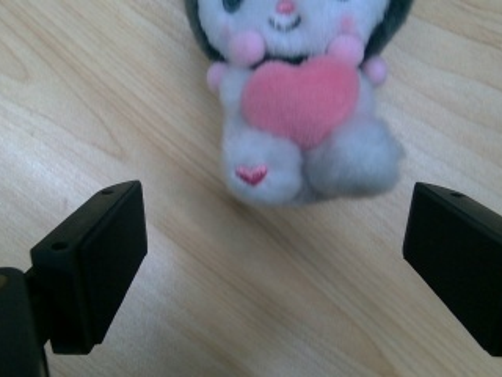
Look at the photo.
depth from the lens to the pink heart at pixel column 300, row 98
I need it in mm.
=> 88 millimetres
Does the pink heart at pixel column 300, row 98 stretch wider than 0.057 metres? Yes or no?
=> No
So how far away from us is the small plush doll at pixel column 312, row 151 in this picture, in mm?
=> 92 millimetres
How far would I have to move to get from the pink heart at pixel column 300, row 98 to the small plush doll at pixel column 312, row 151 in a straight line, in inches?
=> 0.6 inches
